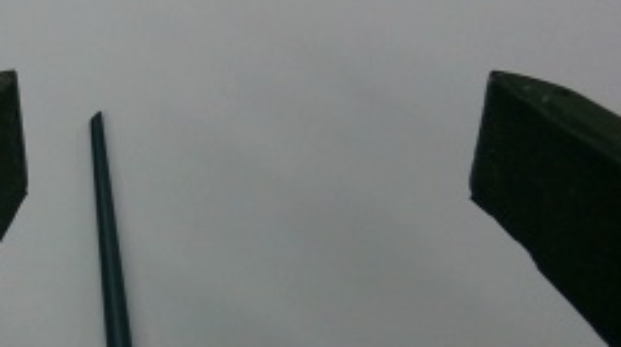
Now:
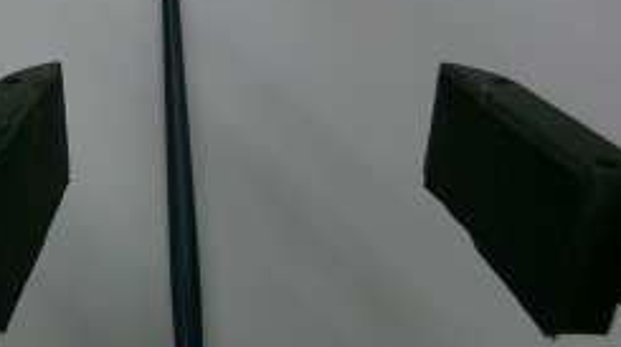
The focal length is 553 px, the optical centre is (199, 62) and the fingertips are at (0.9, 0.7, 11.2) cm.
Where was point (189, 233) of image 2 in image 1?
[121, 319]
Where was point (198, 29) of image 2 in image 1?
[121, 149]
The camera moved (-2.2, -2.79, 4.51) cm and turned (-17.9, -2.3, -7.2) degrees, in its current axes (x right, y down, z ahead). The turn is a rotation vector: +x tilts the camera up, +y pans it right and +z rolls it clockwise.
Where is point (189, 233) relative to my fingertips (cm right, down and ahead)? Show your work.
In image 1: (121, 319)
Lens distortion: small
Without the rotation = (121, 319) rotated by (17.9, 2.3, 7.2) degrees = (131, 121)
Parallax in y = 121 − 233 = -112 px
Pixels from centre = 121 − 62 = 59 px
Depth = (focal length × move down − pixels from centre × move ahead) / parallax = (553 × (-2.79) − 59 × 4.51) / (-112) = (-1542.87 − 266.09) / (-112) = -1808.96 / (-112) = 16.2 cm
Right of the camera = (x − centre x) × depth / focal length = (189 − 199) × 16.2 / 553 = -0.3 cm
Down from the camera = (y − centre y) × depth / focal length = (233 − 62) × 16.2 / 553 = 5.0 cm
From the fingertips = (right, down, depth) − fingertips = (-0.3, 5.0, 16.2) − (0.9, 0.7, 11.2) = (-1.2, 4.3, 5.0) cm
Between the fingers? no
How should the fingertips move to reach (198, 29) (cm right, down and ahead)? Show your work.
In image 1: (121, 149)
Lens distortion: small
Without the rotation = (121, 149) rotated by (17.9, 2.3, 7.2) degrees = (144, -34)
Parallax in y = -34 − 29 = -63 px
Pixels from centre = -34 − 62 = -96 px
Depth = (focal length × move down − pixels from centre × move ahead) / parallax = (553 × (-2.79) − (-96) × 4.51) / (-63) = (-1542.87 − (-432.96)) / (-63) = -1109.91 / (-63) = 17.6 cm
Right of the camera = (x − centre x) × depth / focal length = (198 − 199) × 17.6 / 553 = 0.0 cm
Down from the camera = (y − centre y) × depth / focal length = (29 − 62) × 17.6 / 553 = -1.1 cm
From the fingertips = (right, down, depth) − fingertips = (0.0, -1.1, 17.6) − (0.9, 0.7, 11.2) = (-0.9, -1.8, 6.4) cm
Between the fingers? no
